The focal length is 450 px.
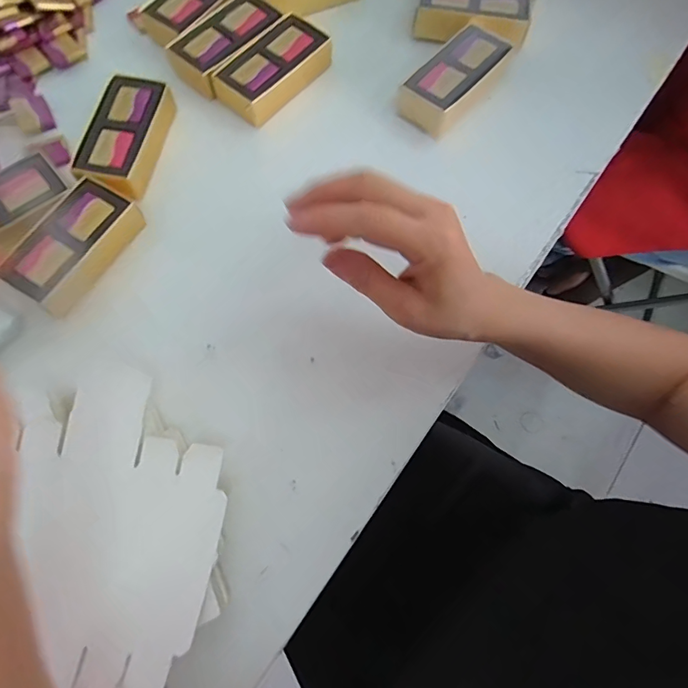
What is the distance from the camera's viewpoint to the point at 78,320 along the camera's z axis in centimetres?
35.0

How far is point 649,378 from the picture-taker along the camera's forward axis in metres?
0.325

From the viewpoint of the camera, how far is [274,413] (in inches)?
13.87

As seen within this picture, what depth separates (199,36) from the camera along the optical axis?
17.37 inches

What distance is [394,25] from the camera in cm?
48.3

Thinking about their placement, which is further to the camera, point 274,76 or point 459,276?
point 274,76

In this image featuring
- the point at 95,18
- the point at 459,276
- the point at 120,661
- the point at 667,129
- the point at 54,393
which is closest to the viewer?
the point at 459,276

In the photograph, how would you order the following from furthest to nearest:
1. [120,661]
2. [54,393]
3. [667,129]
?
[667,129] > [54,393] > [120,661]

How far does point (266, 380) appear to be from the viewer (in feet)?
1.188

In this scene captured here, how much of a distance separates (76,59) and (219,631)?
55.3cm

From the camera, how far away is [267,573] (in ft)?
1.049

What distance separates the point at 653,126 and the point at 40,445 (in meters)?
0.929

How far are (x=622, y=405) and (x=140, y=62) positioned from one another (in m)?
0.568

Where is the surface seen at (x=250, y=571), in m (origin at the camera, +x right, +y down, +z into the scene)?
(-0.067, 0.163, 0.319)

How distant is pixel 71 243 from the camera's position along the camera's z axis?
37.3 cm

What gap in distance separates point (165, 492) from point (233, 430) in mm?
62

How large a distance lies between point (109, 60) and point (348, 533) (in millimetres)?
523

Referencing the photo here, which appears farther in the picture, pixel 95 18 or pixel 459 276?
pixel 95 18

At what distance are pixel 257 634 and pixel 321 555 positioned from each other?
6.5cm

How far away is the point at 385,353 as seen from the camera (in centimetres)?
37.9

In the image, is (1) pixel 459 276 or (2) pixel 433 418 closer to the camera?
(1) pixel 459 276

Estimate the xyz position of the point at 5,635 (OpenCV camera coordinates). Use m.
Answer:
(-0.154, 0.133, 0.203)

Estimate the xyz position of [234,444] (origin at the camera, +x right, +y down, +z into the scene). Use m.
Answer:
(-0.083, 0.077, 0.339)
